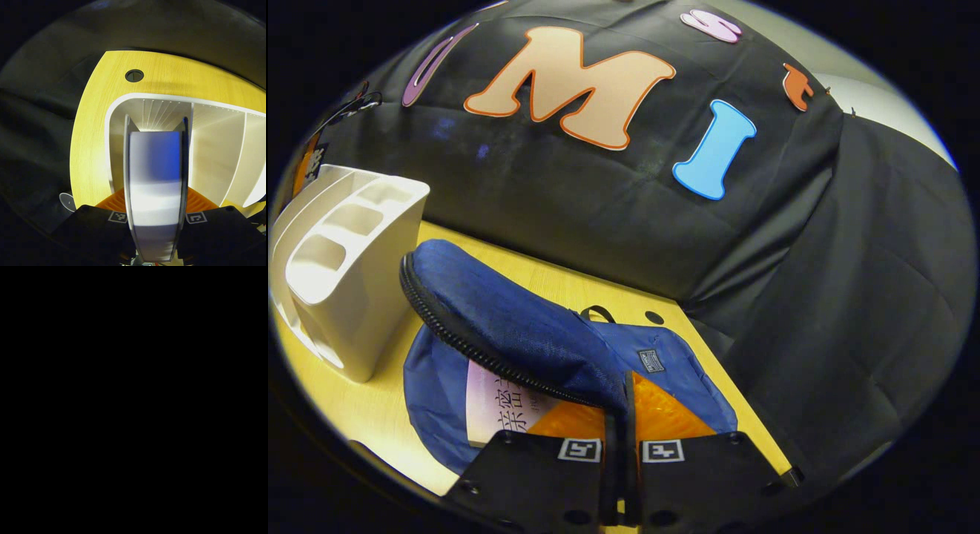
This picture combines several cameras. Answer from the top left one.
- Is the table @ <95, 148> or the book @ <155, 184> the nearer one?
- The book
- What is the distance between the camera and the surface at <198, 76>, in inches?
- 11.7 in
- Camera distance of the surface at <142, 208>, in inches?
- 2.6 in
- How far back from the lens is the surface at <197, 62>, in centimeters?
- 29.9 cm
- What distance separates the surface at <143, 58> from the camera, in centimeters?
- 31.0 cm
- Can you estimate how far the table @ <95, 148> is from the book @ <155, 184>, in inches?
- 9.6 in
